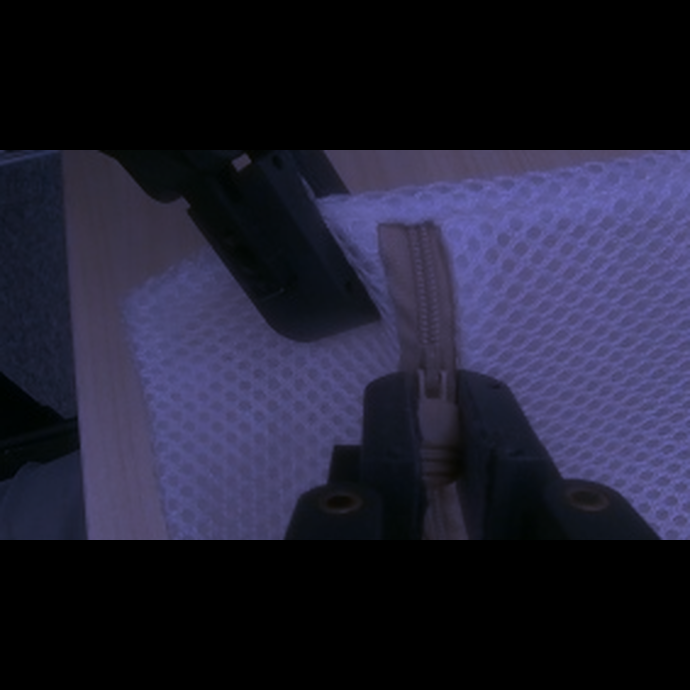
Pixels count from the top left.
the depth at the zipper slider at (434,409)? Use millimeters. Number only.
93
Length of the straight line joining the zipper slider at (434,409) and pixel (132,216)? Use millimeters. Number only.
132
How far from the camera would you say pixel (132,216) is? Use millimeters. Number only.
180
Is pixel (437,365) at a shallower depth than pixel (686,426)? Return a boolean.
true
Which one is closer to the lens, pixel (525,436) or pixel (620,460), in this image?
pixel (525,436)
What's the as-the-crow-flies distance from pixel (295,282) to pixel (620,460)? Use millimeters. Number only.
89
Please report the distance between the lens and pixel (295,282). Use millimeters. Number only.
107
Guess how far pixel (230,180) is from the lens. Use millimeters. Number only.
97
